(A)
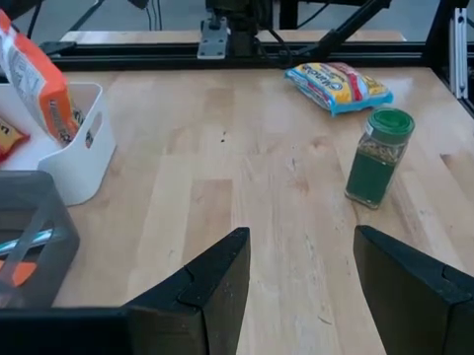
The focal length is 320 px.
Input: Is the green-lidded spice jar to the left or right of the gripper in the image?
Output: Right
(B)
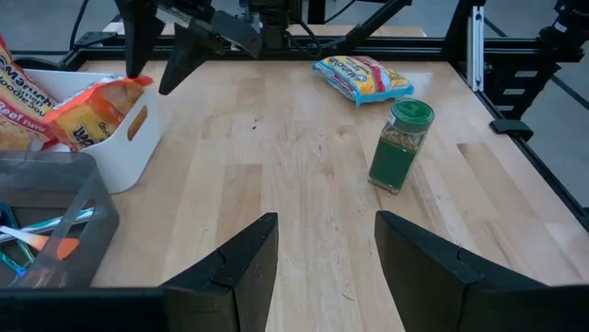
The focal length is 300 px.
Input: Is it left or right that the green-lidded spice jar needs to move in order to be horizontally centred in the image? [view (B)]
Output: Left
